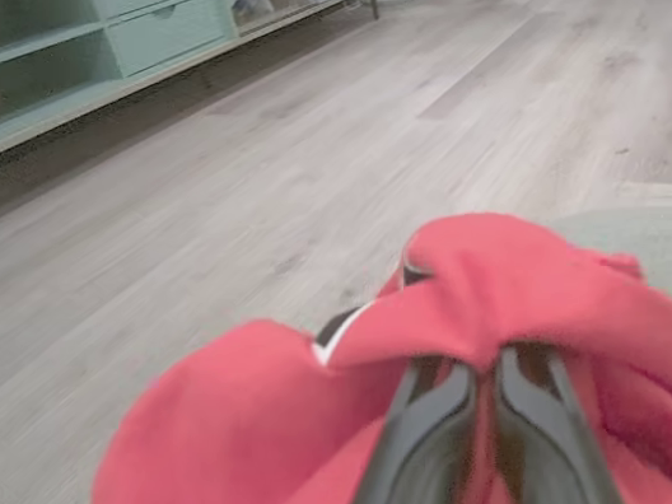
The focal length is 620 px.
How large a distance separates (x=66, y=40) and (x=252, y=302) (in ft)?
3.929

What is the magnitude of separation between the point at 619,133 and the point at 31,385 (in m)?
1.227

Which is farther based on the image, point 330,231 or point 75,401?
point 330,231

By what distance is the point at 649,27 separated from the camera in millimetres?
2018

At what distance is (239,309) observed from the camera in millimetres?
1083

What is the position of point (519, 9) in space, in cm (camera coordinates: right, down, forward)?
(77.7, -104.5, 257.0)

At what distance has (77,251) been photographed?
1434 millimetres

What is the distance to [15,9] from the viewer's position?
6.392ft

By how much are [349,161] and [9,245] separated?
2.492 feet

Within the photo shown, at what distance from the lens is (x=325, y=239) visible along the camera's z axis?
48.19 inches

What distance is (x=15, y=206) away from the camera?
1737 mm

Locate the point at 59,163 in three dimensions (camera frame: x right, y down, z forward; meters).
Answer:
(-0.756, -0.248, 1.955)

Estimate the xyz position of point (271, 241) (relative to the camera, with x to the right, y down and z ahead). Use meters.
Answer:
(-0.117, -0.021, 1.264)

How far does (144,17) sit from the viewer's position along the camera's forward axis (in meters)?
1.902

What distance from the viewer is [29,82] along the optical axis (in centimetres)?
202.3

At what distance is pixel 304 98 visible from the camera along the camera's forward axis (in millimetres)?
2048

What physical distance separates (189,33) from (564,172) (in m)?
1.304

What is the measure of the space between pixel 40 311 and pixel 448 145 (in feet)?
2.953

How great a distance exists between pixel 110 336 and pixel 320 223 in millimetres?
420
